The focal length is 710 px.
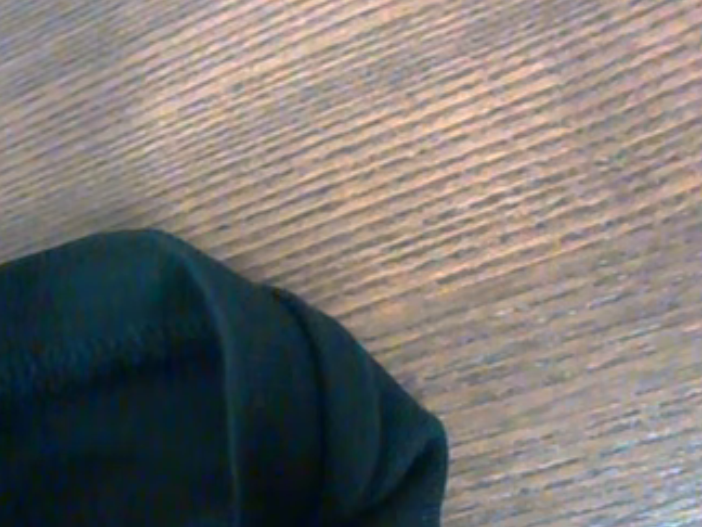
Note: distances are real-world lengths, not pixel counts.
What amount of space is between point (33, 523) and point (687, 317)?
113mm

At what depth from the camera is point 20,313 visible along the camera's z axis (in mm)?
116

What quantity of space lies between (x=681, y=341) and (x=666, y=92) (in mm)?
42

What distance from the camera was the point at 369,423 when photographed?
10.5 centimetres

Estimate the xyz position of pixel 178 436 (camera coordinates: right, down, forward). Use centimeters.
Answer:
(-2.9, 2.9, 11.3)

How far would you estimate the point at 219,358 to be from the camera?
0.114m

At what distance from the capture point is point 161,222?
0.130 metres

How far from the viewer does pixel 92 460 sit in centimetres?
11.4

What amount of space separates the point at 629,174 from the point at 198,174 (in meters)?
0.075

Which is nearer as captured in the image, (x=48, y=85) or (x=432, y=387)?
(x=432, y=387)

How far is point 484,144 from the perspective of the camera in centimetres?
12.6

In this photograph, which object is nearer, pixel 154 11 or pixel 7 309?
pixel 7 309

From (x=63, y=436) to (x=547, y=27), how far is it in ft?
0.363

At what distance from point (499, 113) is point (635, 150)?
23 millimetres

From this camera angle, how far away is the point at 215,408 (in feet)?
0.370

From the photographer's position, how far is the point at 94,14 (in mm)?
143

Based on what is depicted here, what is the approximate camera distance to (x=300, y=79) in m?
0.134

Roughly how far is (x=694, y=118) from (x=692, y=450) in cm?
5.4

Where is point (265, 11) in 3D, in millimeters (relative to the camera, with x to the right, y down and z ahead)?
(-17, -48, 138)

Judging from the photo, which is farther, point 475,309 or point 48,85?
point 48,85

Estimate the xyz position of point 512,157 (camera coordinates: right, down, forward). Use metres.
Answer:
(0.027, -0.018, 0.125)
